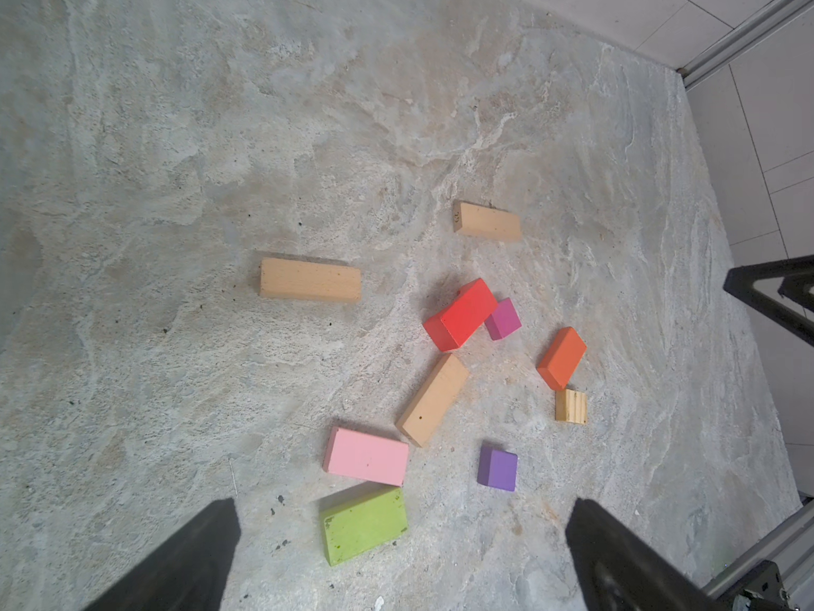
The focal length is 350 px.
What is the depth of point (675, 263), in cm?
52.2
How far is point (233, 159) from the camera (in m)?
0.274
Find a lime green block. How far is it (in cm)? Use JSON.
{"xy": [362, 523], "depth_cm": 25.0}
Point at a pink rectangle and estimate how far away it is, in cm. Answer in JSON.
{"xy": [369, 457], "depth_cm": 26.0}
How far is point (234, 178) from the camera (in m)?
0.271
